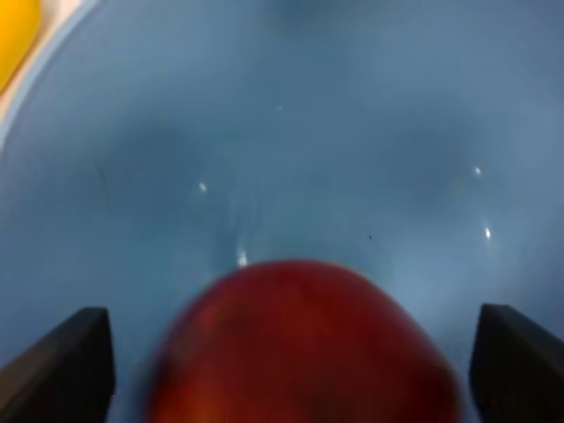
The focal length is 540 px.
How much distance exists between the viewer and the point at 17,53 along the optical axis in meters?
0.28

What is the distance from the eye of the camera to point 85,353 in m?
0.10

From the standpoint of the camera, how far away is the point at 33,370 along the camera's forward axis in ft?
0.28

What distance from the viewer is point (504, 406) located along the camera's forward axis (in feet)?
0.31

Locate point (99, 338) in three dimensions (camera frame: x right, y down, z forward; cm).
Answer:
(-3.5, 2.4, 10.3)

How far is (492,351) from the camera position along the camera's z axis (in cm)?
10.3

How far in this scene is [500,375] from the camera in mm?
97

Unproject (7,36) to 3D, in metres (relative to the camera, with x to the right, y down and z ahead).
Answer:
(-0.141, -0.090, 0.276)

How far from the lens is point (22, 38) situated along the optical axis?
281 millimetres

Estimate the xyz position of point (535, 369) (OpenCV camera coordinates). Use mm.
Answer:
(42, 26, 90)

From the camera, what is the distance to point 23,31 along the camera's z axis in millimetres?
281

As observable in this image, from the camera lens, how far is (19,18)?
28.0 cm
